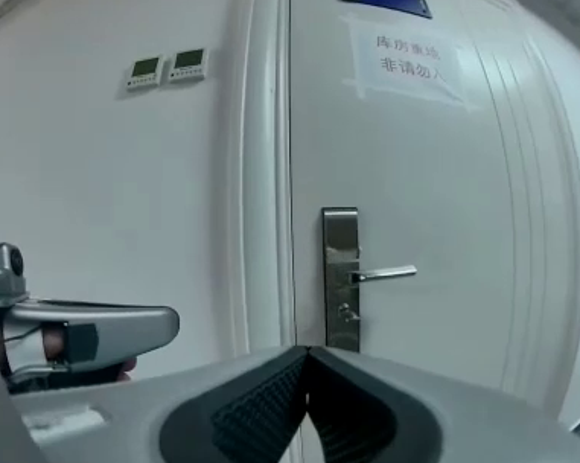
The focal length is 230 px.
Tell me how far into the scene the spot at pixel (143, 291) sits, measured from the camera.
That's 41.6 cm.
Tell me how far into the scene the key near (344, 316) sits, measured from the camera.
That's 41.1 cm.
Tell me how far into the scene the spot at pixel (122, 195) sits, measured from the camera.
That's 42.1 cm.
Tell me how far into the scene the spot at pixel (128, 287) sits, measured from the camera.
That's 41.6 cm.
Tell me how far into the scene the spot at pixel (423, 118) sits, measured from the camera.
That's 42.7 cm.
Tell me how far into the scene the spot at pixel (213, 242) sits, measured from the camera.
That's 42.0 cm.
